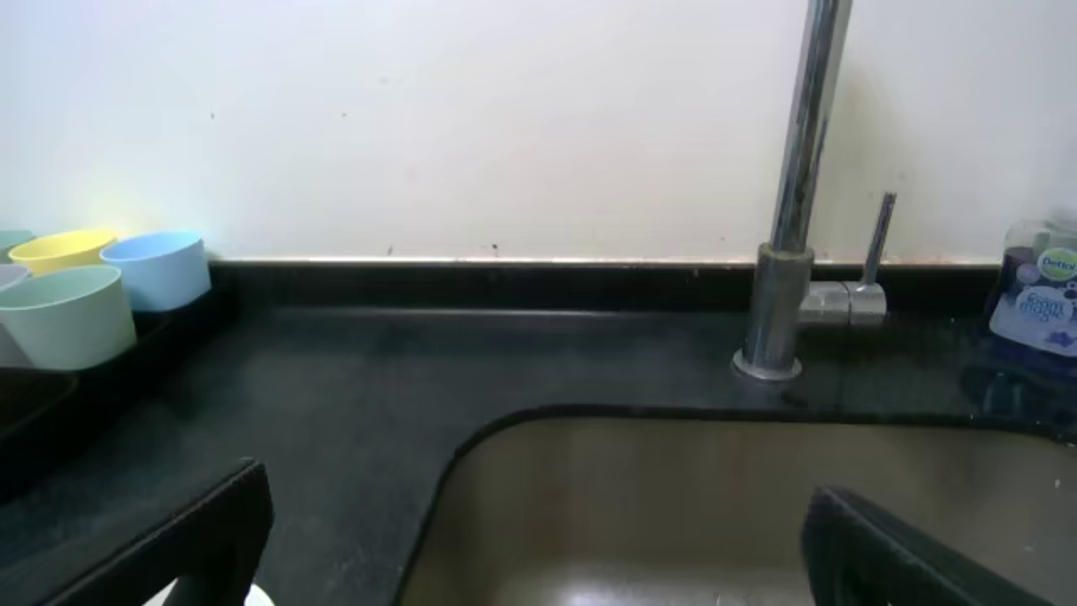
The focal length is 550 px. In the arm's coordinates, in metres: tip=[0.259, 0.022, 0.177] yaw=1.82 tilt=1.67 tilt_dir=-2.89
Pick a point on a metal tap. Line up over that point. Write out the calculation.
Metal tap: pixel (800, 187)
Spot straight below the gripper: below the image
Gap right in the image ≈ 0.134 m
Gap up in the image ≈ 0.254 m
Image right, in the arm's axes = (cos(yaw), sin(yaw)) = (cos(1.82), sin(1.82)) = (-0.247, 0.969)
Image up, in the arm's axes = (-sin(yaw), cos(yaw)) = (-0.969, -0.247)
Move = gap right × image right + gap up × image up = 0.134 × (-0.247, 0.969) + 0.254 × (-0.969, -0.247) = (-0.279, 0.067) m
New position = tip + move = (0.259, 0.022) + (-0.279, 0.067) = (-0.020, 0.089) m
Distance to move = √((-0.279)² + 0.067²) = 0.287 m
Lined up before moving (within 0.02 m)? 0.287 ≥ 0.02, so no
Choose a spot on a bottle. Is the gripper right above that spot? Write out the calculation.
Bottle: pixel (1035, 303)
Spot straight below the gripper: below the image
Gap right in the image ≈ 0.296 m
Gap up in the image ≈ 0.261 m
Image right, in the arm's axes = (cos(yaw), sin(yaw)) = (cos(1.82), sin(1.82)) = (-0.247, 0.969)
Image up, in the arm's axes = (-sin(yaw), cos(yaw)) = (-0.969, -0.247)
Move = gap right × image right + gap up × image up = 0.296 × (-0.247, 0.969) + 0.261 × (-0.969, -0.247) = (-0.326, 0.222) m
New position = tip + move = (0.259, 0.022) + (-0.326, 0.222) = (-0.067, 0.244) m
Distance to move = √((-0.326)² + 0.222²) = 0.394 m
Lined up (within 0.02 m)? 0.394 ≥ 0.02, so no
